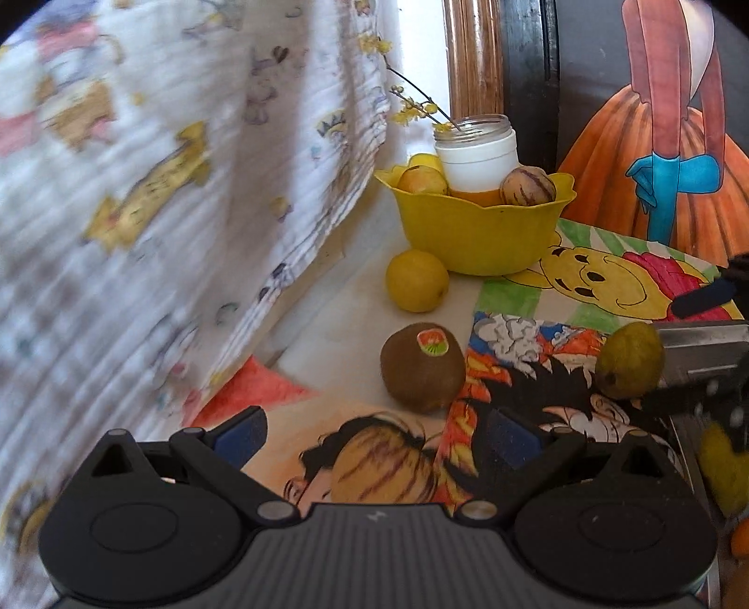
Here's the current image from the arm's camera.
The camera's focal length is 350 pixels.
(1) To stretch a string straight from the camera to one object, which needs the shorter string, the tan purple-striped melon at pixel (384, 469) or the white jar?
a) the tan purple-striped melon
b) the white jar
Solution: a)
(2) If the image's left-right axis were reversed, which side of the striped melon at pixel (528, 186) would the yellow lemon be on: left or right?
a) left
b) right
Solution: b)
(3) Which side of the frame, left or right, holds the printed white cloth at pixel (164, 188)?
a) left
b) right
Solution: a)
(4) Is the sign of range_to(the yellow lemon) minus range_to(the tan purple-striped melon at pixel (384, 469)) negative or positive?
a) negative
b) positive
Solution: b)
(5) Where should a text box go to avoid covering the striped melon at pixel (528, 186), right or left?
a) left
b) right
Solution: a)
